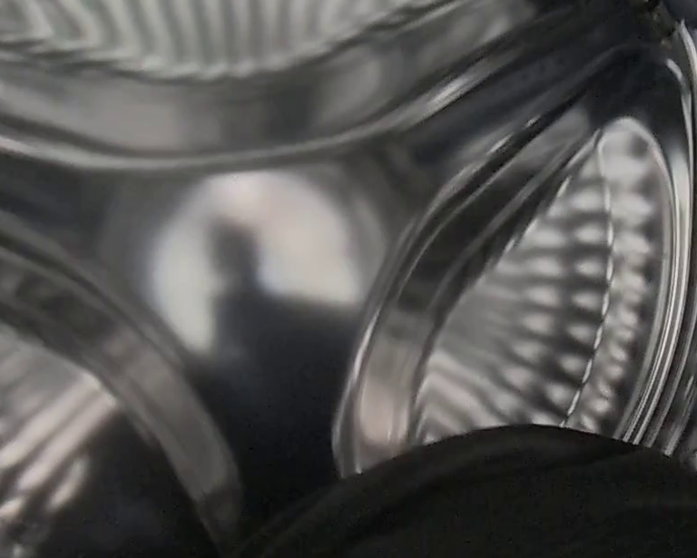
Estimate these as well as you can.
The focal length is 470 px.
i need the depth for the point at [198, 409]
Answer in m.
0.165 metres
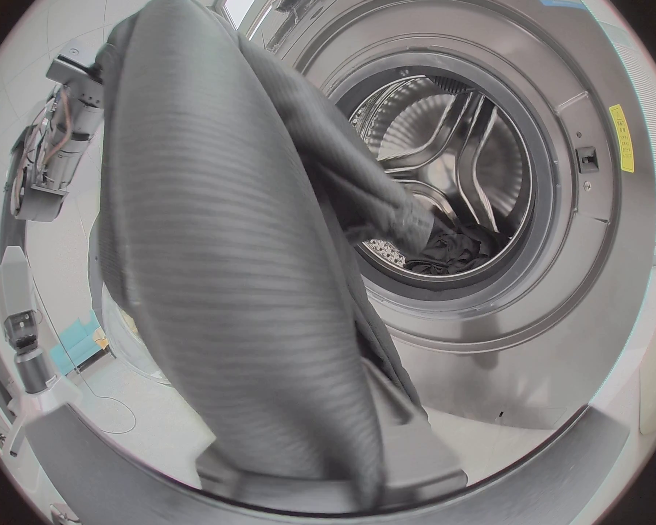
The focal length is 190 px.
i need the depth for the point at [457, 396]
Answer in m.
0.270 metres
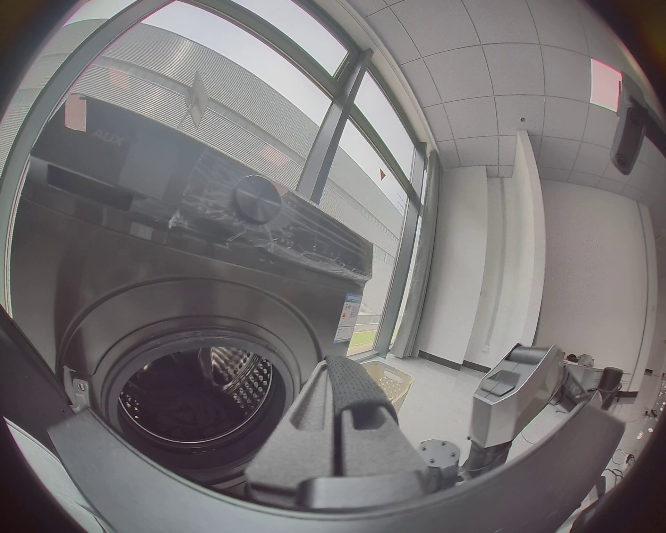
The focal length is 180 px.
i need the depth for the point at [334, 240]
Answer in m.
0.312 metres
